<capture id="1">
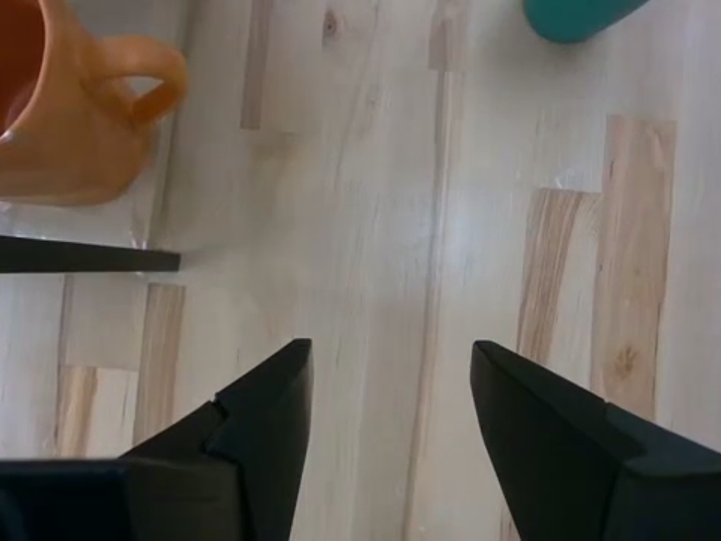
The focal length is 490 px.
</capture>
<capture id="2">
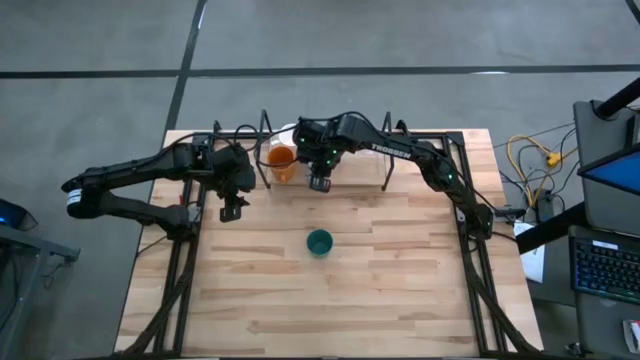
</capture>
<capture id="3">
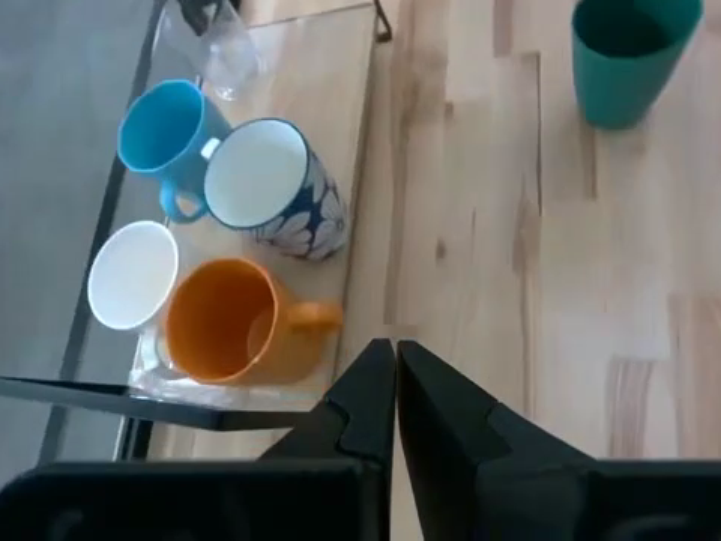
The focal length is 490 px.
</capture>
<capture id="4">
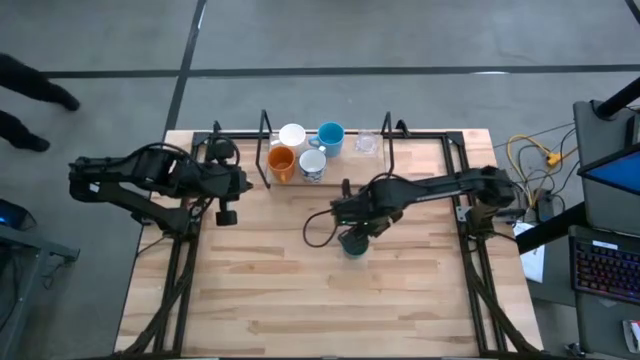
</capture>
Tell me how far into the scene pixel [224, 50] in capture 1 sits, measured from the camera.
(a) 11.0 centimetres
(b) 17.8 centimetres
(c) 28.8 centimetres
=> c
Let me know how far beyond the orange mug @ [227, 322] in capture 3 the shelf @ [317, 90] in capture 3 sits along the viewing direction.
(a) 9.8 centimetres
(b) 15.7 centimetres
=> a
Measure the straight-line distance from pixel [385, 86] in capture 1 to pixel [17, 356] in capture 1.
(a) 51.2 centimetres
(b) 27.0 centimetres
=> b
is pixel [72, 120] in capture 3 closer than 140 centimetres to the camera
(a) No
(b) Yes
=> a
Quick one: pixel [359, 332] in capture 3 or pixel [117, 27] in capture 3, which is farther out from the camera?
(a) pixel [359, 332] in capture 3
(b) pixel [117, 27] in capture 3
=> b
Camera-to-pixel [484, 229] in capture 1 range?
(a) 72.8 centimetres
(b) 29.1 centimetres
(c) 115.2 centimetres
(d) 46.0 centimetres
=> b
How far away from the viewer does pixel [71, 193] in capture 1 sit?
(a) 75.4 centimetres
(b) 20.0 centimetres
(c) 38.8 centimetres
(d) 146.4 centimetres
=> b
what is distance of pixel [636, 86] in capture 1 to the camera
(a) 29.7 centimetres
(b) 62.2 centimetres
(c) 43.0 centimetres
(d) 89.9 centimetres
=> a
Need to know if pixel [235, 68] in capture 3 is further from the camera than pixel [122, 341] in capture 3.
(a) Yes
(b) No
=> b
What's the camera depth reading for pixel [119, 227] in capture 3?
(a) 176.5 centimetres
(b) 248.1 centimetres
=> a
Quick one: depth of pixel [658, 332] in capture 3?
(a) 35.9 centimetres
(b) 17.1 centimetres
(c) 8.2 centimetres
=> a
